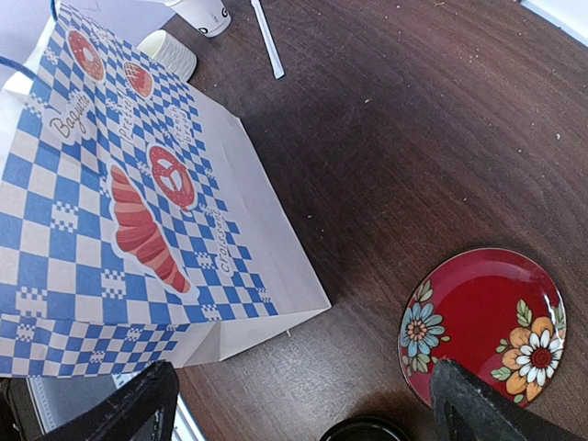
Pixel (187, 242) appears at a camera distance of 17.6 centimeters.
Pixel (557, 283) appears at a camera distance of 21.7 centimeters.
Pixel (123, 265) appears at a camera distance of 11.7 centimeters.
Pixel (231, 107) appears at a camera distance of 42.4 centimeters.
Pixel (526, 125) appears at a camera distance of 26.1 centimeters.
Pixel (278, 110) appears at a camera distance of 38.8 centimeters.
